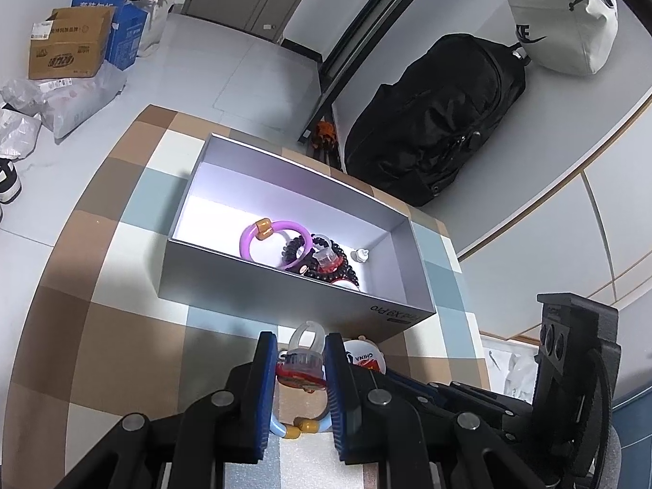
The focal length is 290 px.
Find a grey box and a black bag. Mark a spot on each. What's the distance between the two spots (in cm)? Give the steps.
Grey box: at (239, 183), depth ≈ 21.3 cm
Black bag: at (422, 125), depth ≈ 44.3 cm
Difference in the image plane ≈ 32.7 cm
Depth difference = 44.3 - 21.3 = 23.0 cm
Straight-line distance = √(difference in the image plane² + depth difference²) = √(32.7² + 23.0²) = 40.0 cm
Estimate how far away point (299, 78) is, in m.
1.55
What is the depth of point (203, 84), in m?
1.05
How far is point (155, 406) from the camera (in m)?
0.14
